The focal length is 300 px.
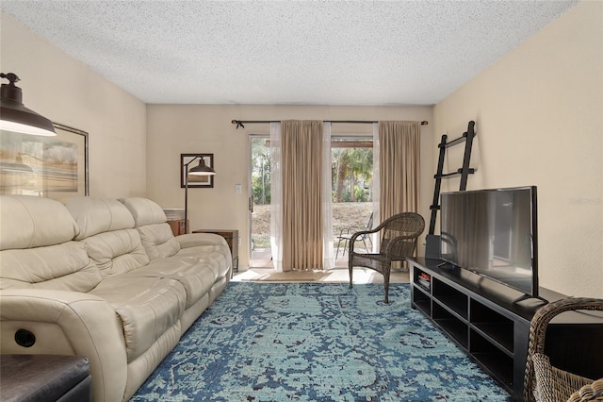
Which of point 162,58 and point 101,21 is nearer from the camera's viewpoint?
point 101,21

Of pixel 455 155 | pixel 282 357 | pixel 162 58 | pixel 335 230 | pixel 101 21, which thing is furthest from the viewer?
pixel 335 230

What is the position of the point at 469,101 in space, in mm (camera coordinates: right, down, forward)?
(2085, -1233, 3711)

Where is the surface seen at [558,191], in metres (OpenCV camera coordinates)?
(2.08, -0.08, 2.42)

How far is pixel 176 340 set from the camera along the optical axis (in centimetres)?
211

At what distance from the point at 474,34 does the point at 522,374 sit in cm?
264

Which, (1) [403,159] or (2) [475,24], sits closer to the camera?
(2) [475,24]

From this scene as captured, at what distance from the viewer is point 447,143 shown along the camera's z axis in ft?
13.5

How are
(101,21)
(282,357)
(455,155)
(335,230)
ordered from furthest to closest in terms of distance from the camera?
1. (335,230)
2. (455,155)
3. (101,21)
4. (282,357)

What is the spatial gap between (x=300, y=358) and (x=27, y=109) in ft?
6.83

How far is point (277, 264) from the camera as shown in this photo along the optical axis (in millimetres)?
4590

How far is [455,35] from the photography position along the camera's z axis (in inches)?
104

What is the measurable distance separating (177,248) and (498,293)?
3099 mm

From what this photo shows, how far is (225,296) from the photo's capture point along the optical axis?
3.32 meters

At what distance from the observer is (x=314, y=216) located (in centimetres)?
459

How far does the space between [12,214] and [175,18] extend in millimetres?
1816

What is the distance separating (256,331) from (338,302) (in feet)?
3.35

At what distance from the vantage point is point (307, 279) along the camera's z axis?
4074 millimetres

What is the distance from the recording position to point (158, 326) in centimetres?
177

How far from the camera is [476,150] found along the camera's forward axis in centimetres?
359

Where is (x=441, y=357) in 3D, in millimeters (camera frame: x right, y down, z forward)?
(958, 1068, 2049)

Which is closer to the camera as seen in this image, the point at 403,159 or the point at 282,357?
the point at 282,357

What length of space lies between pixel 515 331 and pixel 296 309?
1.83m
